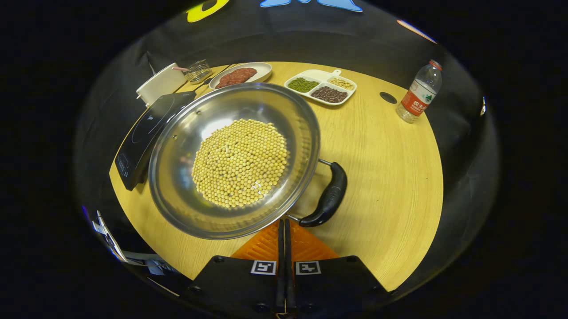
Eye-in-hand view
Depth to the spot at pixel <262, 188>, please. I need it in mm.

about 184 millimetres

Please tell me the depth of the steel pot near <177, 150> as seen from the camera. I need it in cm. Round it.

about 20 centimetres

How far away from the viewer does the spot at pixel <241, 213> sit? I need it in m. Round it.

about 0.16 metres

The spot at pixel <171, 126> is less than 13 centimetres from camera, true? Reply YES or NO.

NO

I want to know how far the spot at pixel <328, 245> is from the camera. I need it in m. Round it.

about 0.15 metres

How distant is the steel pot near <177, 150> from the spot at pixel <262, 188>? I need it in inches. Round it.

about 7 inches

